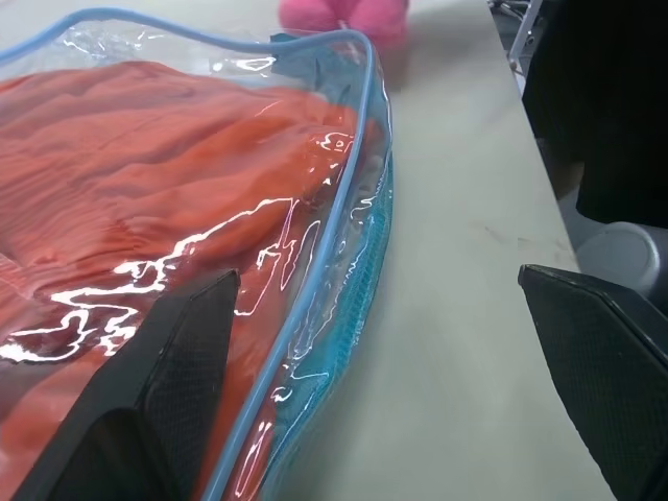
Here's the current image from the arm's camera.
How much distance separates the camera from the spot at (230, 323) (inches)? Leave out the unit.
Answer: 3.5
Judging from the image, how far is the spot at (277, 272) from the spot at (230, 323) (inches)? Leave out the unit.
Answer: 1.2
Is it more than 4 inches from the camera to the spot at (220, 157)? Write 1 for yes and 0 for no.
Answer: 1
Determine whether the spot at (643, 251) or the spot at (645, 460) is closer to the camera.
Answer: spot at (645, 460)
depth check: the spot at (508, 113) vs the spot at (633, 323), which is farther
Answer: spot at (508, 113)
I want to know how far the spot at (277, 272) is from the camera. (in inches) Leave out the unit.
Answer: 4.7
